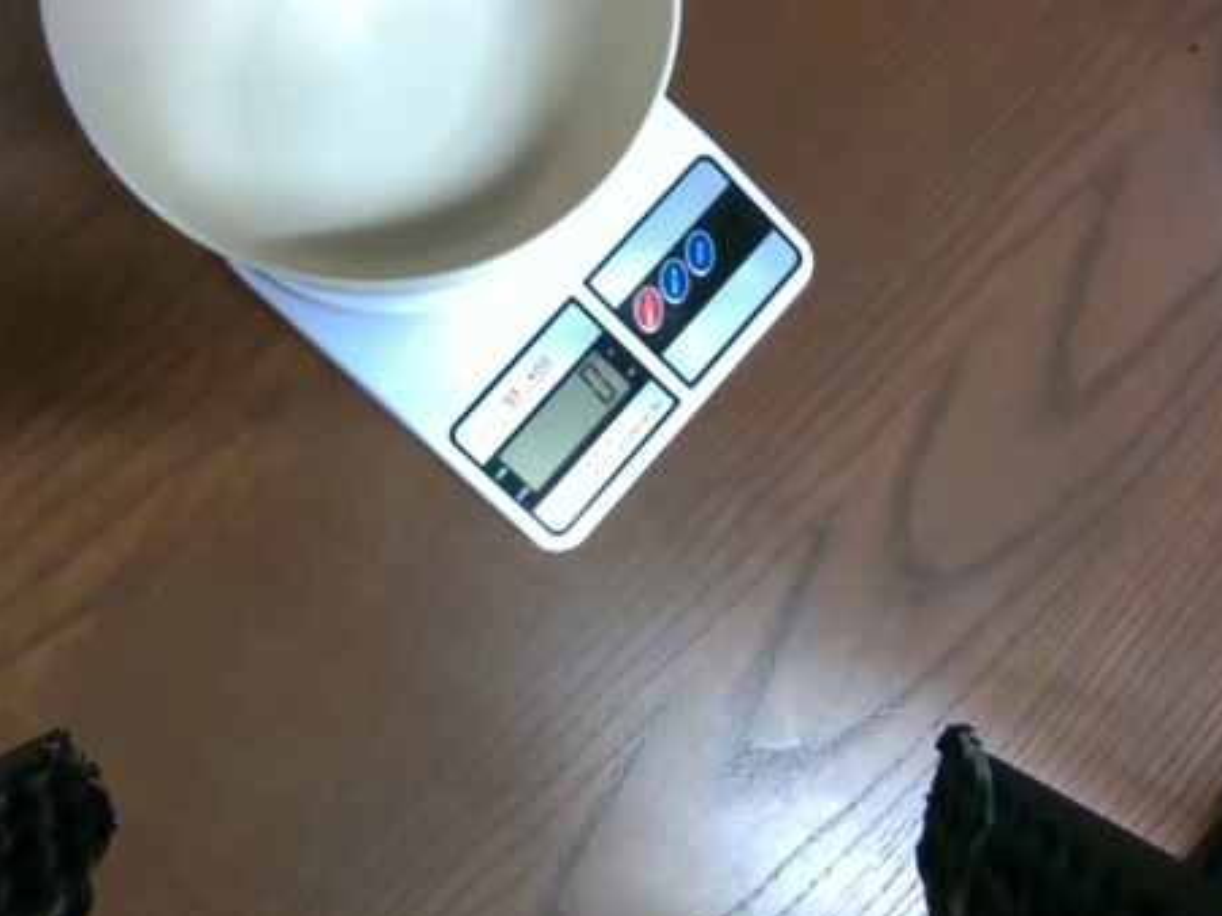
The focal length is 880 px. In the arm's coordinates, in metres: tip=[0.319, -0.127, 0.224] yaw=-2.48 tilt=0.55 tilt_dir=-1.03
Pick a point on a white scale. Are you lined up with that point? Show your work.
White scale: at (548, 367)
Going straight down, the gripper lands at: (467, 635)
Error right in the image ≈ 0.027 m
Error up in the image ≈ 0.096 m
Image right, in the arm's axes = (cos(yaw), sin(yaw)) = (cos(-2.48), sin(-2.48)) = (-0.789, -0.614)
Image up, in the arm's axes = (-sin(yaw), cos(yaw)) = (0.614, -0.789)
Move = error right · image right + error up · image up = 0.027 · (-0.789, -0.614) + 0.096 · (0.614, -0.789) = (0.038, -0.092) m
Target = tip + move = (0.319, -0.127) + (0.038, -0.092) = (0.357, -0.219) m
Distance to move = √(0.038² + (-0.092)²) = 0.100 m
Lined up (within 0.02 m)? 0.100 ≥ 0.02, so no
